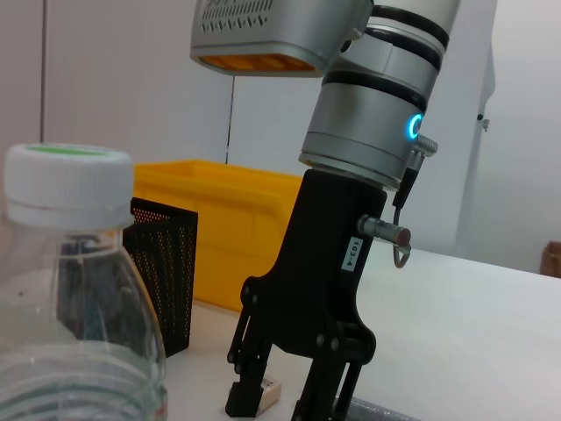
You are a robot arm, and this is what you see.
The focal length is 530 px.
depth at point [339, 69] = 0.278 m
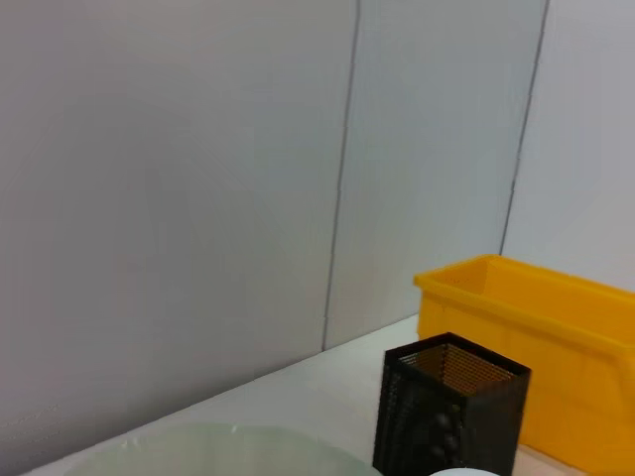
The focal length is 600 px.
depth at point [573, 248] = 0.877 m
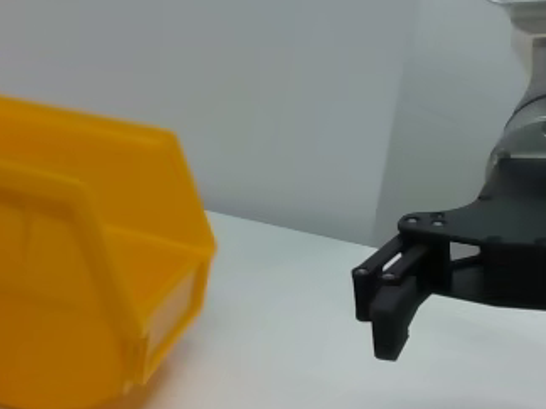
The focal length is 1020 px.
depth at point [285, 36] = 0.851 m
